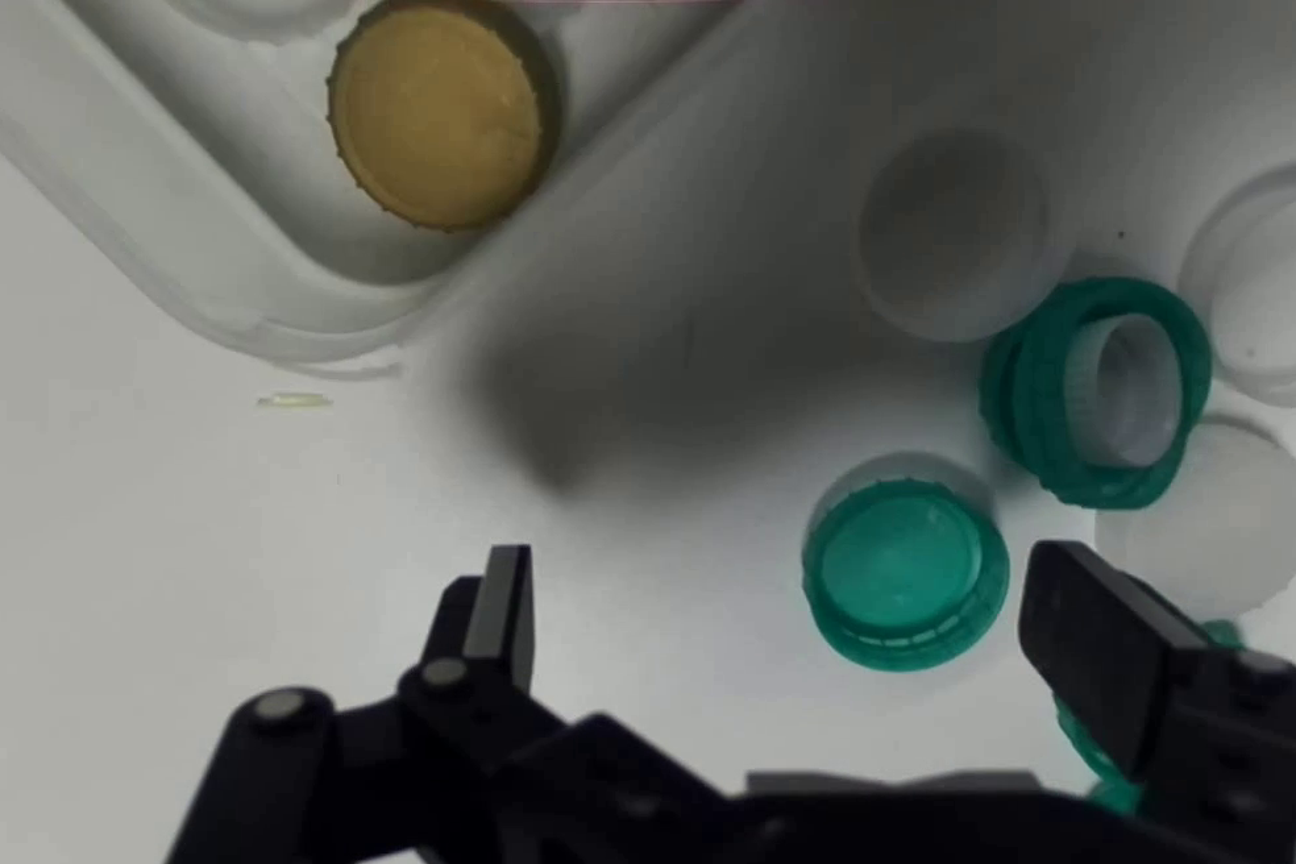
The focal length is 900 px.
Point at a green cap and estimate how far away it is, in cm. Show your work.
Position in the image: (908, 557)
Edges: (805, 576), (1008, 576)
Size in the image = 1008 − 805 = 203 px
Physical size ≈ 4.2 cm
Depth = focal length × physical size / size in the image = 900 × 4.2 / 203 = 18.6 cm
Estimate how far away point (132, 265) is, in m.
0.131
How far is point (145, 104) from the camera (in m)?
0.166
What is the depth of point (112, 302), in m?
0.178
